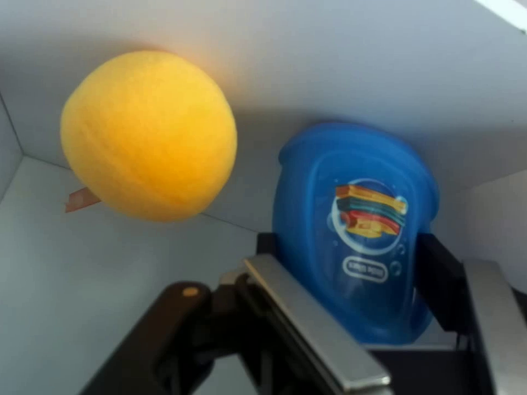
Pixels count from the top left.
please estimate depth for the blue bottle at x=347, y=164 15.3 cm.
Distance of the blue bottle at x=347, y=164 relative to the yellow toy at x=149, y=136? Approximately 7.3 cm.
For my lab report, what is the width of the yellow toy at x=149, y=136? About 6.3 cm across.
